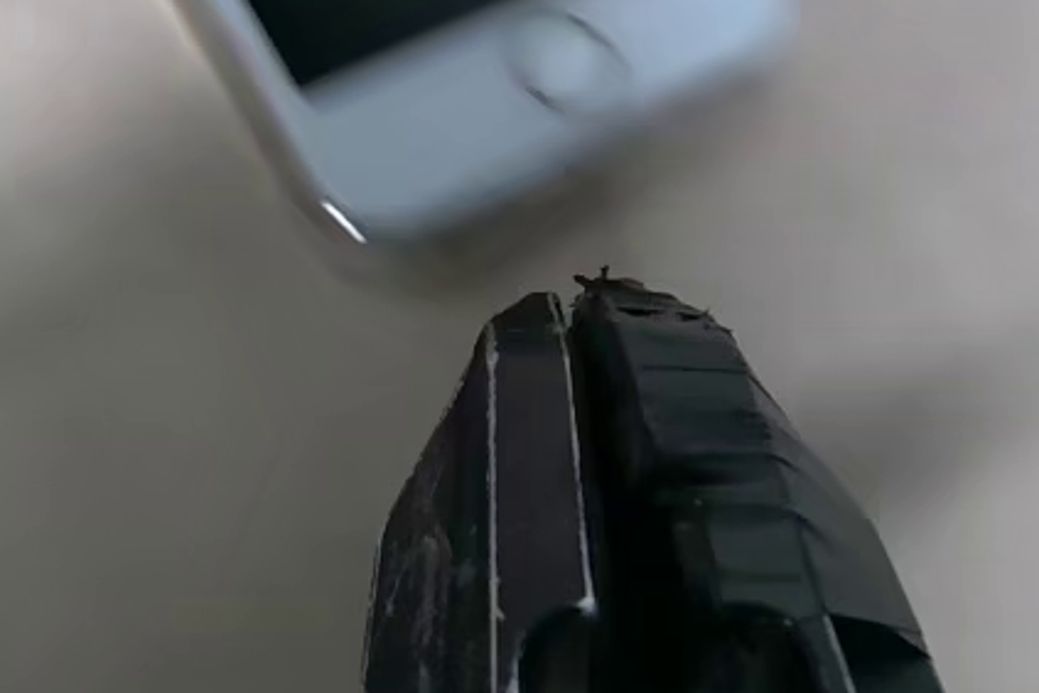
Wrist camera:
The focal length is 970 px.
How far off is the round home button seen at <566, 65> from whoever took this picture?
I'd estimate 10.3 cm.
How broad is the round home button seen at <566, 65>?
Around 1.2 cm across.
